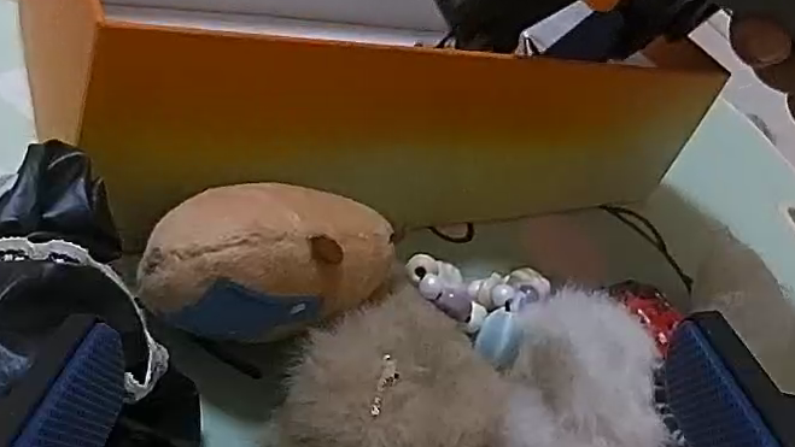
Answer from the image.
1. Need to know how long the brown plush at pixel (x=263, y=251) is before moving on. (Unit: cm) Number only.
5.1
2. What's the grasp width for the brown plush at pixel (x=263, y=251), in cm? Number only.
3.1
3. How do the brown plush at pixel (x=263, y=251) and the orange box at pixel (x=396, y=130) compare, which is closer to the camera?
brown plush
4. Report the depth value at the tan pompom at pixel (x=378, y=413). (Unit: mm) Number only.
125
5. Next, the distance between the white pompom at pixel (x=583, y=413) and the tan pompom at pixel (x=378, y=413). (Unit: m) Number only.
0.048
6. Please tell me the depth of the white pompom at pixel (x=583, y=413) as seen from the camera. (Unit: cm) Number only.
14.4
